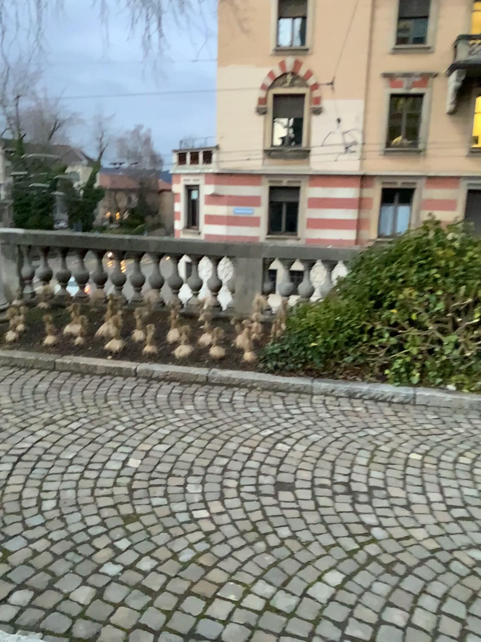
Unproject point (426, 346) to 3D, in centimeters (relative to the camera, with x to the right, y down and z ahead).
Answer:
(164, 28, 466)

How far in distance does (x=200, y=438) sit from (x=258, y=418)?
0.55 metres

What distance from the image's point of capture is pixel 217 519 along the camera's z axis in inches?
107

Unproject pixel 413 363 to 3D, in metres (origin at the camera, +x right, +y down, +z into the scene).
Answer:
(1.54, 0.44, 4.69)

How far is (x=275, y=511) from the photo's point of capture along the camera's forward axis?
111 inches

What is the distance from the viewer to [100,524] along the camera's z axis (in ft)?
8.63

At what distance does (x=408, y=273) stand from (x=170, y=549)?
126 inches

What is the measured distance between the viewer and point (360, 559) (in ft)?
8.05

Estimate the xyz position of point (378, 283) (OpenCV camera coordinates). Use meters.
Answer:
(1.26, -0.28, 4.80)

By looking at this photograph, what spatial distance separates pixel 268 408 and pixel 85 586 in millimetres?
2217

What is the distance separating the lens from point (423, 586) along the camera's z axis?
2.30 metres

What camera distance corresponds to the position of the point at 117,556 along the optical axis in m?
2.40

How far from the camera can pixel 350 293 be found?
16.0 ft

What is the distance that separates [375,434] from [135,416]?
1.77m

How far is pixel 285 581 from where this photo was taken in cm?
229

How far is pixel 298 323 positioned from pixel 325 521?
2.38 m

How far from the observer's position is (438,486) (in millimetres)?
3119

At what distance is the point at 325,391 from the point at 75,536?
2632 millimetres
